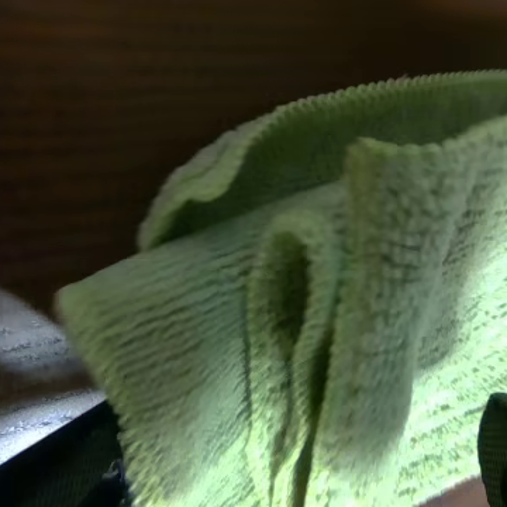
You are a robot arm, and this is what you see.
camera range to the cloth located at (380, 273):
8.2 centimetres
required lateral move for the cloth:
right
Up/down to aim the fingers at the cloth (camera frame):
up
